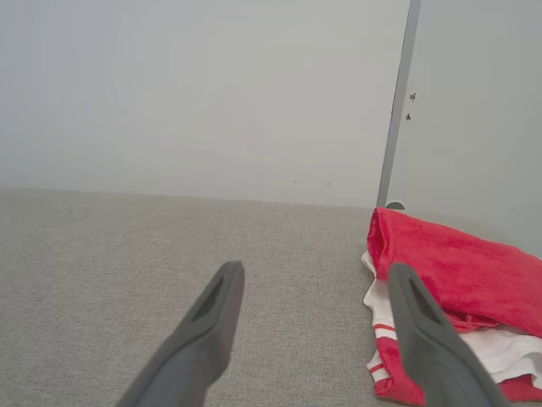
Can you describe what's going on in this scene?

Two grey gripper fingers reach over a grey, fabric-like surface with plain pale panels behind it. A crumpled pile of red and white cloth lies on the right. The rest of the surface is mostly empty.

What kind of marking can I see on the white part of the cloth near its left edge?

Red stripes

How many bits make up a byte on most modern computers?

Eight bits

How far away does the spot at pixel x=322, y=235 sit from the point where this was shot, in inches? A rough figure will do. Answer in a sentence.

The range from the camera to the spot at pixel x=322, y=235 is 16 inches.

depth check: the point @ x=489, y=291 vs the spot at pixel x=222, y=204, which is farther
Answer in a sentence.

Of the point @ x=489, y=291 and the spot at pixel x=222, y=204, the one farther from the camera is the spot at pixel x=222, y=204.

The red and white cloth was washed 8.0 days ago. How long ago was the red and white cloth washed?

8.0 days ago

How much distance separates the camera from the spot at pixel x=126, y=300, in inches? A rough figure will do. Answer in a sentence.

The photo places the spot at pixel x=126, y=300 at a depth of 13 inches.

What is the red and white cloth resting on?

The cloth is resting on the grey, fabric-like surface.

If I'm looking through this camera, how far away is the spot at pixel x=353, y=305, in inches? A rough figure will do. Answer in a sentence.

The spot at pixel x=353, y=305 appears at a camera distance of 12 inches.

